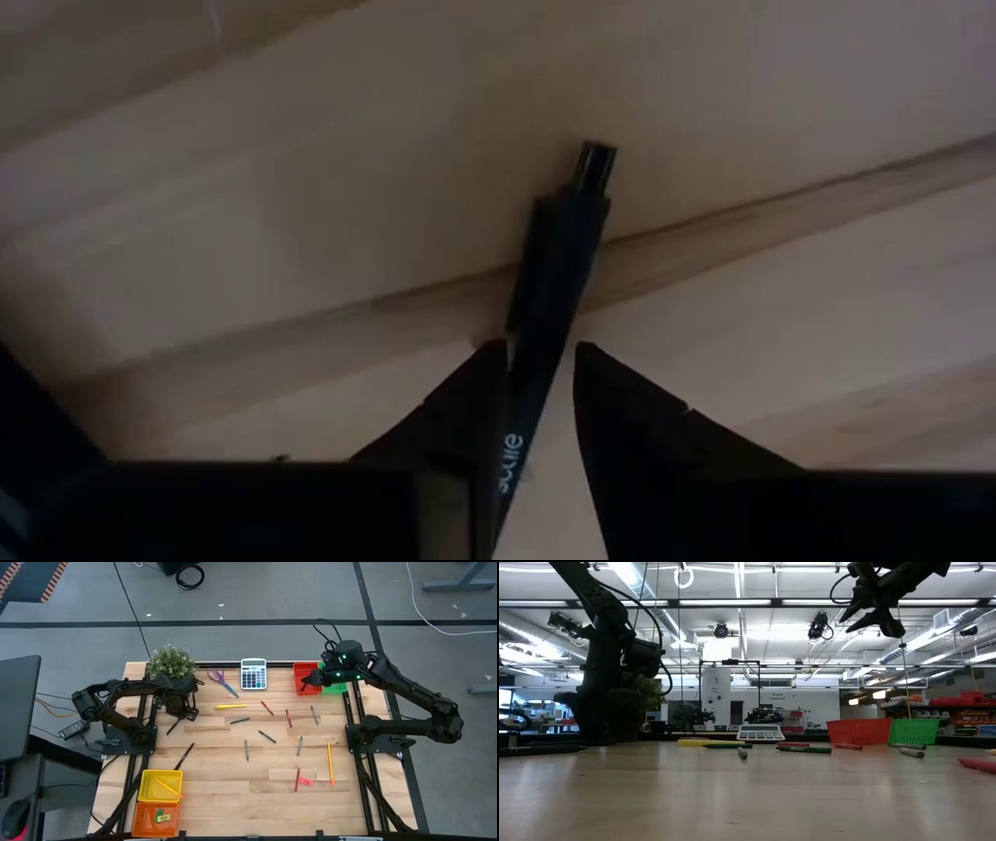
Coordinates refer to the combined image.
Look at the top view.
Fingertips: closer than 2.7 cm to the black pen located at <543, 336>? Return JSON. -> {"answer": true}
